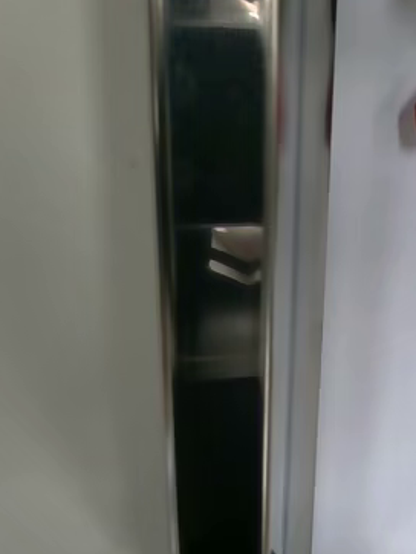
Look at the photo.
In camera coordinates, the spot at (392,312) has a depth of 95 millimetres.
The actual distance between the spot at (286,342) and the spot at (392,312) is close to 17 millimetres.
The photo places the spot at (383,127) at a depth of 86 millimetres.
